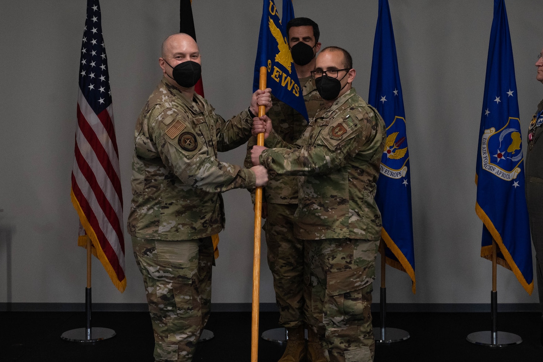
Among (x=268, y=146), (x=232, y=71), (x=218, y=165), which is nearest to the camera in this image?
(x=218, y=165)

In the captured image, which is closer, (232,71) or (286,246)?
(286,246)

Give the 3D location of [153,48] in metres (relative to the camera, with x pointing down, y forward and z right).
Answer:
(-1.08, 4.66, -0.96)

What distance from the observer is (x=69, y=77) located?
4703mm

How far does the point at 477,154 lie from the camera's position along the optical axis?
384 centimetres

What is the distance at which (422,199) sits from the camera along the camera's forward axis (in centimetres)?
452

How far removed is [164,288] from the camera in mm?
2600

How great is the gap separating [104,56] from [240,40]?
44.1 inches

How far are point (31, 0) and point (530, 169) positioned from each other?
4.04m

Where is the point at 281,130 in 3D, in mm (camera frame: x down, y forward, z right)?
(-304, 3400, 60)

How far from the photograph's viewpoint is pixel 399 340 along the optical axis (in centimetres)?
382

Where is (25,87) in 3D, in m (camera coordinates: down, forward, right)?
(-0.77, 4.72, -2.01)

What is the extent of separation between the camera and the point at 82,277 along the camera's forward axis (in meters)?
4.72

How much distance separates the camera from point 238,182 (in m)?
2.57

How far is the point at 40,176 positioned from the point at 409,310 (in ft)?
10.5

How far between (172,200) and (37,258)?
262 centimetres

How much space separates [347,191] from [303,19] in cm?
126

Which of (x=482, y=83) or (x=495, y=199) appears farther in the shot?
(x=482, y=83)

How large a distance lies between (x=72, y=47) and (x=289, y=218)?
2.57 meters

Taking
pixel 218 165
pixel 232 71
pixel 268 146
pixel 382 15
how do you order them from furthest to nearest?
pixel 232 71 → pixel 382 15 → pixel 268 146 → pixel 218 165

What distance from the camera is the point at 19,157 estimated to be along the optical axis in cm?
474

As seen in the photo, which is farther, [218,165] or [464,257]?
[464,257]

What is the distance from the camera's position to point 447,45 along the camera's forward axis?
176 inches
